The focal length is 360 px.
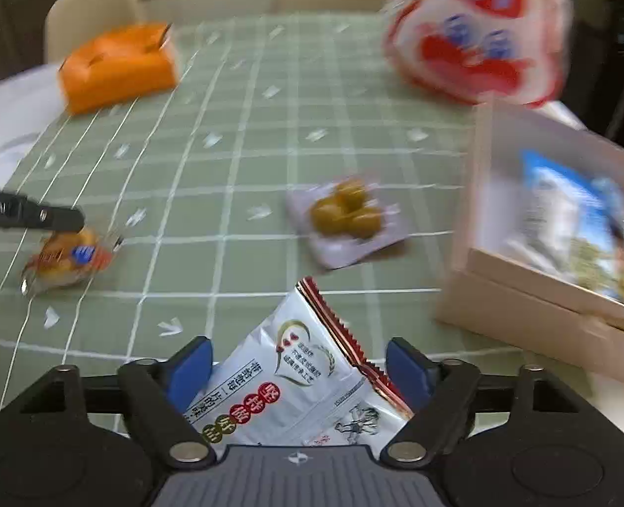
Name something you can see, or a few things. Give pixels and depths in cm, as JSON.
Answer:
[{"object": "pink open box", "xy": [566, 239], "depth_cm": 19.8}, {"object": "orange tissue pack", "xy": [118, 66], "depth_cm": 36.0}, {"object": "red-and-white rabbit-face bag", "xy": [482, 16], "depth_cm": 29.2}, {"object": "blue-white packet", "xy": [581, 219], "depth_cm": 21.5}]

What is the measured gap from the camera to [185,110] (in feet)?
1.23

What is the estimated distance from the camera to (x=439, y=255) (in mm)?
249

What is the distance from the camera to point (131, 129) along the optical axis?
0.36 m

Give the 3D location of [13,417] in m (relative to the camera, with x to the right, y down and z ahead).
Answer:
(-0.060, 0.033, 0.050)

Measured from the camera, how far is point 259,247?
25.3 cm

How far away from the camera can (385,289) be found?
232mm

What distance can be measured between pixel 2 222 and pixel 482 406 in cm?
23.5

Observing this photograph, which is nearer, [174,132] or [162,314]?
[162,314]

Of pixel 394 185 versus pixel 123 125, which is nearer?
pixel 394 185

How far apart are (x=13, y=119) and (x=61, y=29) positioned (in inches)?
31.78

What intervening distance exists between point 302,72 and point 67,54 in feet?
3.59

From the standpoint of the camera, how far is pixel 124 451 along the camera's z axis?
0.164 feet

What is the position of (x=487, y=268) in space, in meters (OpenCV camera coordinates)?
(0.087, 0.007, 0.169)

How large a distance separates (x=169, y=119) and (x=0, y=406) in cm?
32.6

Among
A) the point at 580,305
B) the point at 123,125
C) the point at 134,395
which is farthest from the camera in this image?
the point at 123,125

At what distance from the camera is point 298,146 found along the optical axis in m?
0.33

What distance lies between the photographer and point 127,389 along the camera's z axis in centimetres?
7.3
